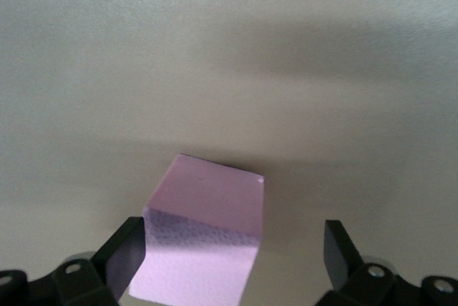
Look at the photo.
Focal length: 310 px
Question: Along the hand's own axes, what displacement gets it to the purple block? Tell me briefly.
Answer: 1.6 centimeters left, 1.6 centimeters up and 0.7 centimeters back, relative to the hand.

